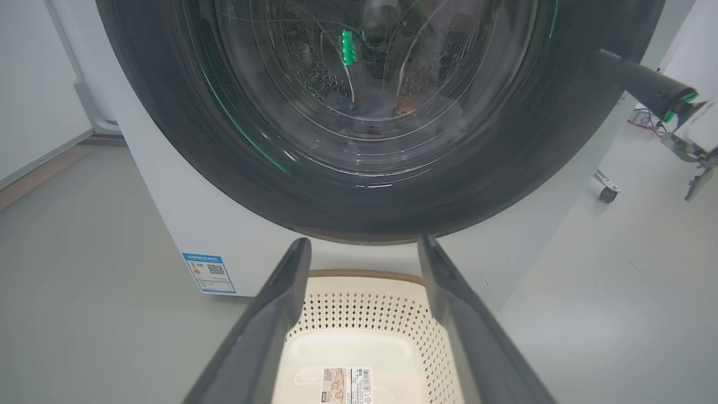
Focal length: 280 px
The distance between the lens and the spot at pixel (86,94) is 31.7 inches.
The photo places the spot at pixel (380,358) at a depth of 17.5 inches.
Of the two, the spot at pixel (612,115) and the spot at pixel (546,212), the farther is the spot at pixel (546,212).
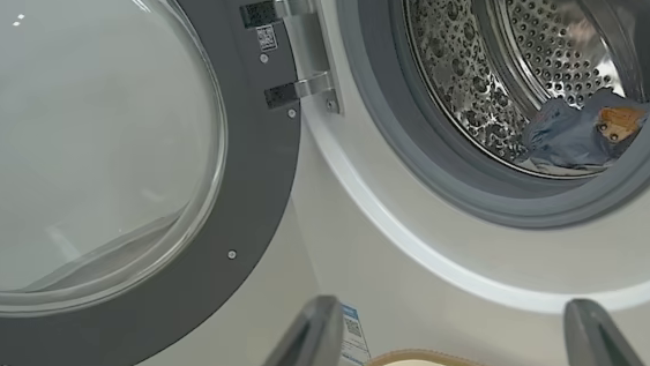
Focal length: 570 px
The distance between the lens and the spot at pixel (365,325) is 26.3 inches.
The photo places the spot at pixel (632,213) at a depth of 15.3 inches.
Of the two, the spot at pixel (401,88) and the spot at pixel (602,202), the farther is the spot at pixel (401,88).
